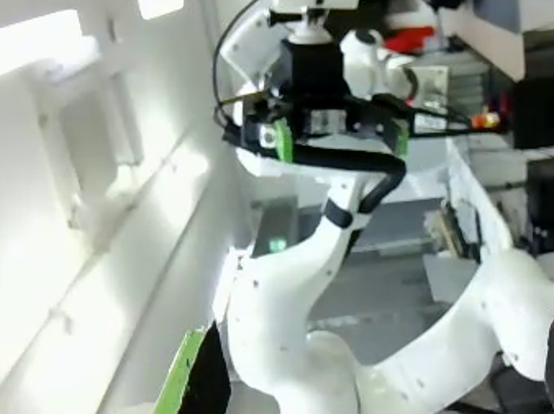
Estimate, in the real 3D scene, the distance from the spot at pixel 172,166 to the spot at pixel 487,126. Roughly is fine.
268 cm
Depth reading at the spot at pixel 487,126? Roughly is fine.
184 cm
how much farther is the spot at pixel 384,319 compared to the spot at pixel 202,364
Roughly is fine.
439 cm
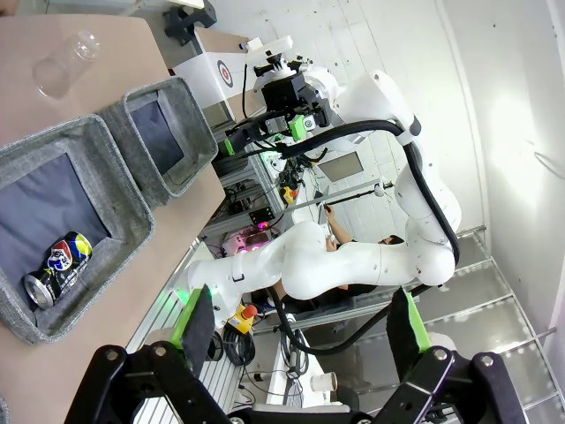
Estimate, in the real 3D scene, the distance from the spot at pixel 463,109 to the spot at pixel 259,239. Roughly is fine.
262 cm
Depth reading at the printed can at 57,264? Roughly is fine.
33 cm
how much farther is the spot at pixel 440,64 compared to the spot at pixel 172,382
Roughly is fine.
279 cm
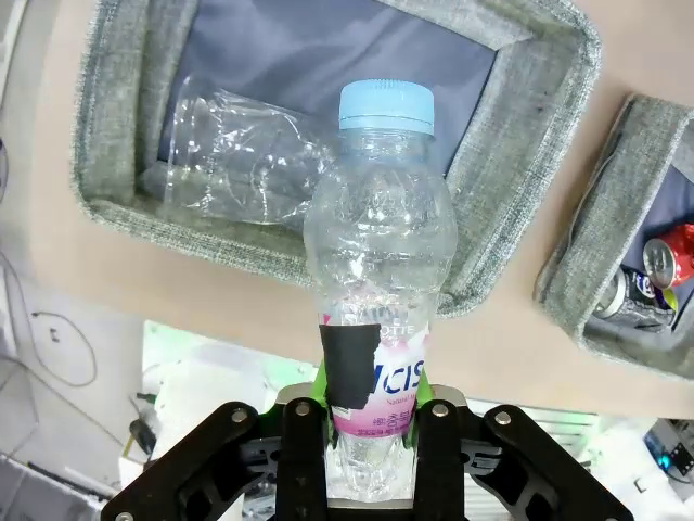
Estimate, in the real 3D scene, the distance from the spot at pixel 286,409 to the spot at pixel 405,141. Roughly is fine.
9 cm
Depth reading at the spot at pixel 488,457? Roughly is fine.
10 cm
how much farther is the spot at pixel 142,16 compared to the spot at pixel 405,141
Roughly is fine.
7 cm
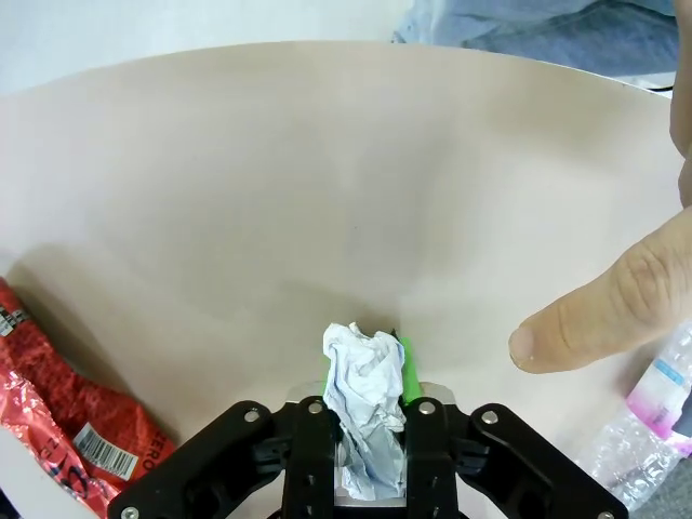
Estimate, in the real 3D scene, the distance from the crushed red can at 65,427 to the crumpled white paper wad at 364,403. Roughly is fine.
12 cm
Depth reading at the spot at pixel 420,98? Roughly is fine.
12 cm
